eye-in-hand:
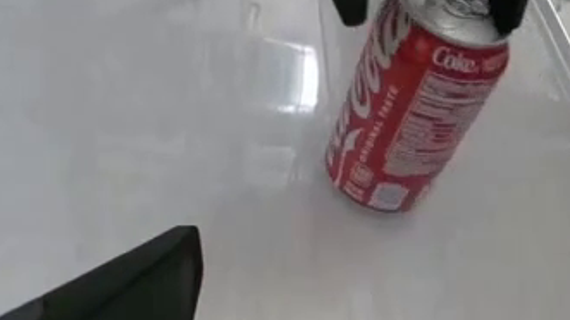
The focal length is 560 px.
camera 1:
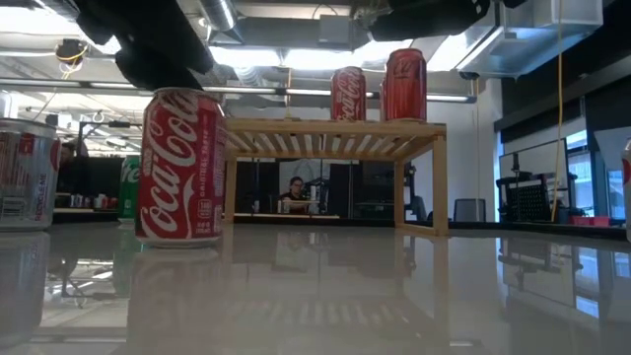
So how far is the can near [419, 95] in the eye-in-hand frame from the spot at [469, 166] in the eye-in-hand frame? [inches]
5.1 in
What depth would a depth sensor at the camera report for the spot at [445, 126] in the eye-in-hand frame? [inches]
10.2 in
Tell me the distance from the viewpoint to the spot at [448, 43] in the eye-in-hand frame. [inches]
9.1 in
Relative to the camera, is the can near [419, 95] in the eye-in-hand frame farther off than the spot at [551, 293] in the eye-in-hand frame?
No
